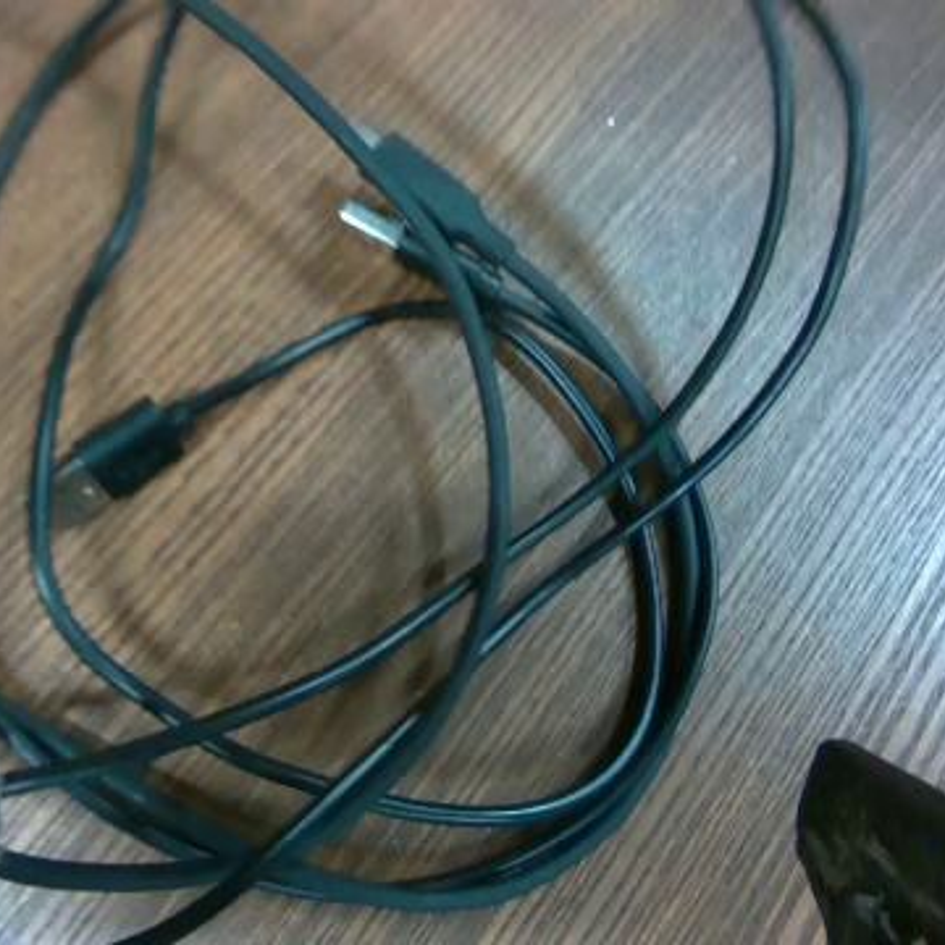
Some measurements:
Exercise: find the lateral displacement from the fingertips to the small plug at pixel (x=124, y=455). I need it in mm. Answer in JSON. Use signs: + is right.
=> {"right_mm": -50}
What's the remaining forward stroke to the small plug at pixel (x=124, y=455) (mm)? Answer in JSON.
=> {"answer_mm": 66}
